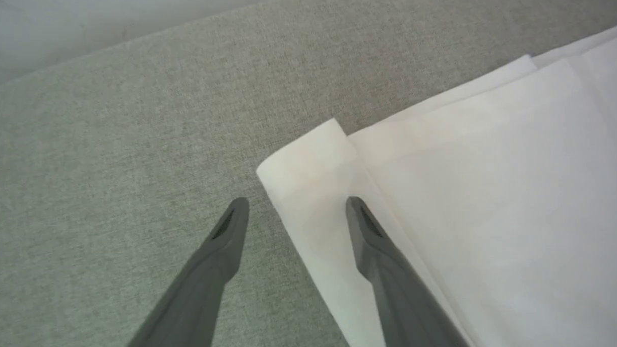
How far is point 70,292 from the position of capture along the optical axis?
121 mm

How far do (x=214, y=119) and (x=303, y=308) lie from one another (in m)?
0.110

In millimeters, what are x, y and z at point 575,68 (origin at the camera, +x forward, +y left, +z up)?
(140, -162, 63)

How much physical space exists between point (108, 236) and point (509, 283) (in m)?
0.199

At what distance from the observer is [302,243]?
0.118 meters

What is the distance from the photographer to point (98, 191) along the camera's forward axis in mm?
131

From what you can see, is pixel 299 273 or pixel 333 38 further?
pixel 333 38

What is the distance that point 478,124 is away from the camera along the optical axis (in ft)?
0.432

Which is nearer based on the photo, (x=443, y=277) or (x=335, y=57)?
(x=443, y=277)

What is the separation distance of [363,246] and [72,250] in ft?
0.488

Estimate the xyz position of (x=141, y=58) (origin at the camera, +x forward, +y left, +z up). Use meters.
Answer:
(0.149, 0.104, 0.072)

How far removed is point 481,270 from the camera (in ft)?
0.380

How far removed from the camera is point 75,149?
136 millimetres

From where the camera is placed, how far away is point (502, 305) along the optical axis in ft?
0.368

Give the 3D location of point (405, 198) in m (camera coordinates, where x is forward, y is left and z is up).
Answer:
(0.123, -0.048, -0.012)

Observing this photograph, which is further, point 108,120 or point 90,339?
point 108,120

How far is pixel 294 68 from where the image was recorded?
146mm

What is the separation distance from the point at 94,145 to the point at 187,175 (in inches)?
2.32

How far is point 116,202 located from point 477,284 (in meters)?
0.185

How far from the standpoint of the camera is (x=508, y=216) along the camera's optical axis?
0.397ft
